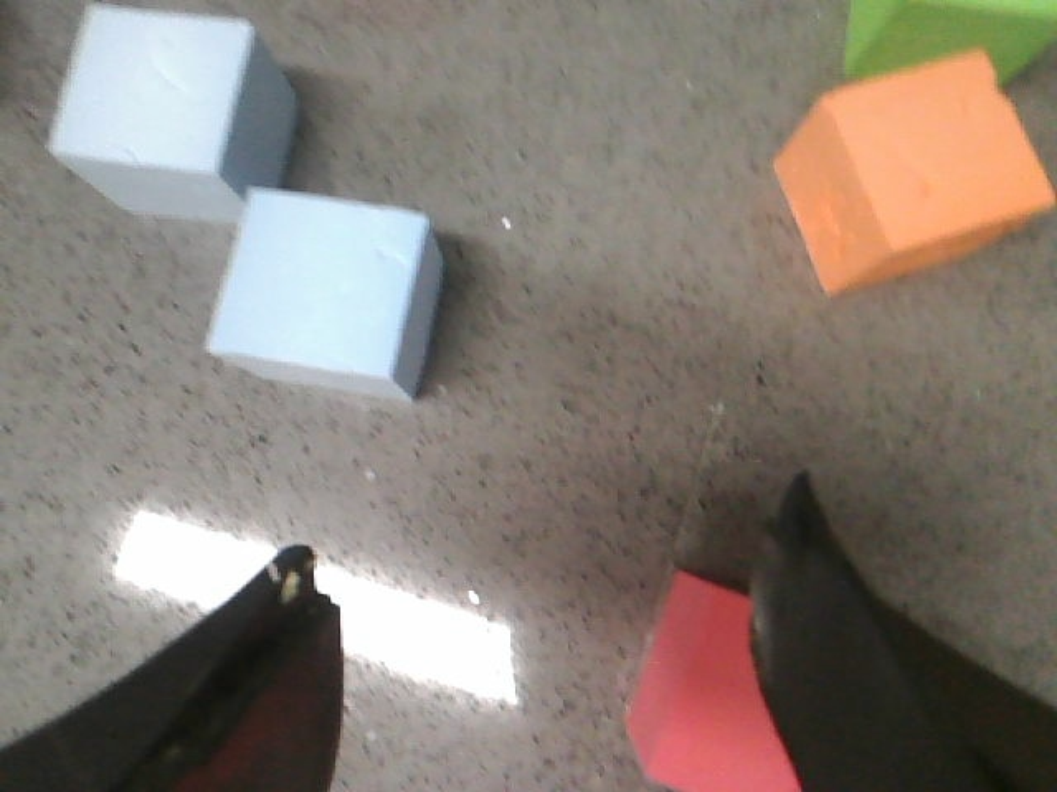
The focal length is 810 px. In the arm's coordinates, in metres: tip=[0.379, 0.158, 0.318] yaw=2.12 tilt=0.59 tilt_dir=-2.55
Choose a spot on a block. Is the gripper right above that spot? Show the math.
Block: pixel (177, 106)
Spot straight below the gripper: (554, 578)
Gap right in the picture ≈ -0.124 m
Gap up in the picture ≈ 0.161 m
Picture right, in the arm's axes = (cos(yaw), sin(yaw)) = (cos(2.12), sin(2.12)) = (-0.522, 0.853)
Picture up, in the arm's axes = (-sin(yaw), cos(yaw)) = (-0.853, -0.522)
Move = gap right × picture right + gap up × picture up = -0.124 × (-0.522, 0.853) + 0.161 × (-0.853, -0.522) = (-0.073, -0.190) m
New position = tip + move = (0.379, 0.158) + (-0.073, -0.190) = (0.306, -0.032) m
Distance to move = √((-0.073)² + (-0.190)²) = 0.204 m
Lined up (within 0.02 m)? 0.204 ≥ 0.02, so no
